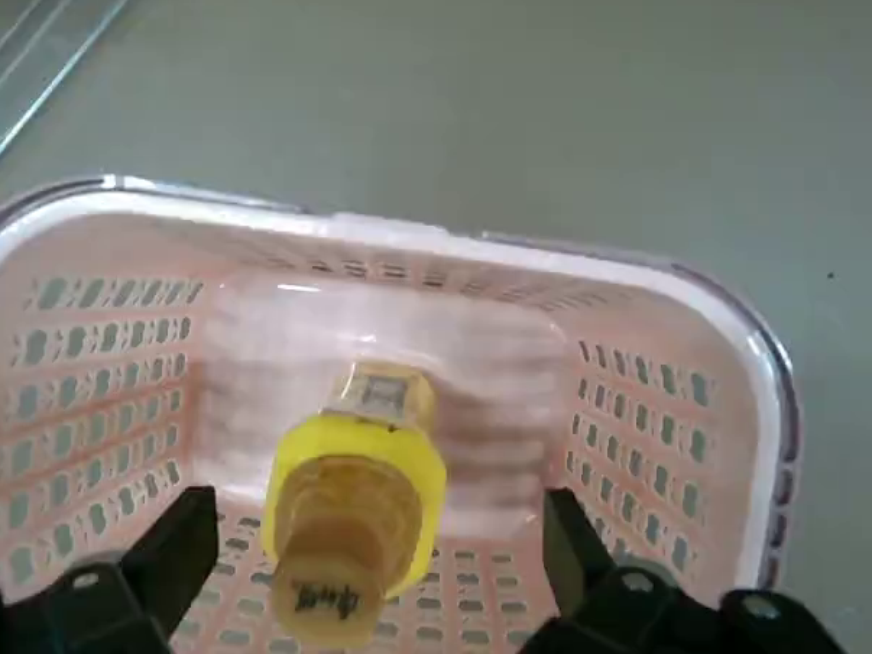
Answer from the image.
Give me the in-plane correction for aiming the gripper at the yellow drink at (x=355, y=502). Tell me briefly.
Correction is 0.009 metres to the left and 0.006 metres down.
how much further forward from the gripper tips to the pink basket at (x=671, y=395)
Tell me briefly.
About 0.083 metres, forward only.
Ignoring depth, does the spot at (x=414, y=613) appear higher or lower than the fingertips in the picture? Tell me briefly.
The spot at (x=414, y=613) is lower in the picture.
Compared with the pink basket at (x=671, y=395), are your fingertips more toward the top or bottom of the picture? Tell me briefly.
The fingertips are nearer the bottom of the picture than the pink basket at (x=671, y=395).
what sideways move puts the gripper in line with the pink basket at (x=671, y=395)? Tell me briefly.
0.116 metres to the right or so.
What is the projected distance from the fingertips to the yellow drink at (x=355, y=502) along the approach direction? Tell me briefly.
Roughly 0.008 metres ahead of the tips.
